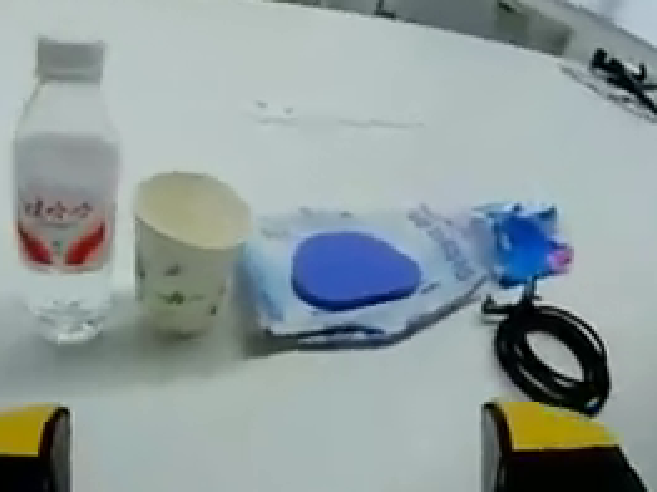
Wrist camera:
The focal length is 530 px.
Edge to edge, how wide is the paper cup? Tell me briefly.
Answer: It's about 5.7 centimetres across.
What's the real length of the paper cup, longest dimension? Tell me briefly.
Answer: My estimate is 9.9 centimetres.
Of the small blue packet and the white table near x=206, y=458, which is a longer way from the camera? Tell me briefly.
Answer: The small blue packet.
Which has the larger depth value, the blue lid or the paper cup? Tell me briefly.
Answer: The blue lid is farther.
